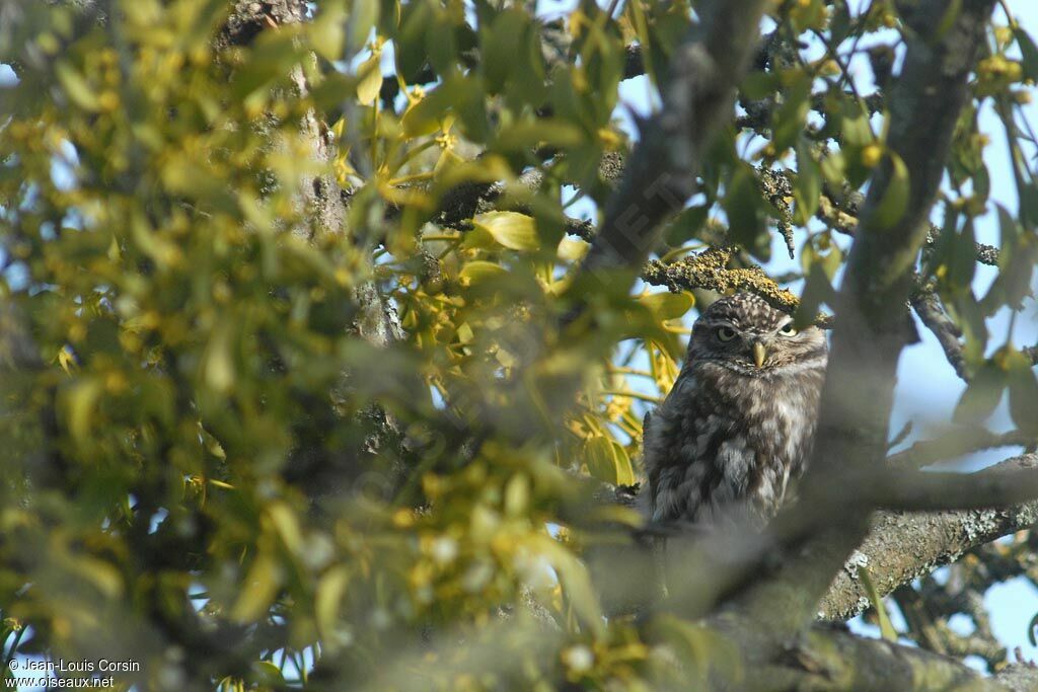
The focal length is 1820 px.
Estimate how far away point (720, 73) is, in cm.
83.9
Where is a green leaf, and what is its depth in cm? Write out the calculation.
Position in the image: (572, 581)
Endpoints: (543, 535), (603, 632)
Size in pixels = sqrt((603 - 543)^2 + (632 - 535)^2) = 114 px
Actual size ≈ 4.9 cm
Depth = focal length * actual size / size in pixels = 1820 * 4.9 / 114 = 78.2 cm
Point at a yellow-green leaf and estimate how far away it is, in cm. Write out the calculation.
Position in the image: (893, 196)
Endpoints: (884, 229), (900, 157)
Size in pixels = sqrt((900 - 884)^2 + (229 - 157)^2) = 74 px
Actual size ≈ 3.5 cm
Depth = focal length * actual size / size in pixels = 1820 * 3.5 / 74 = 86.1 cm
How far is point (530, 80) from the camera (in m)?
0.845
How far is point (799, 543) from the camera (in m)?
0.915
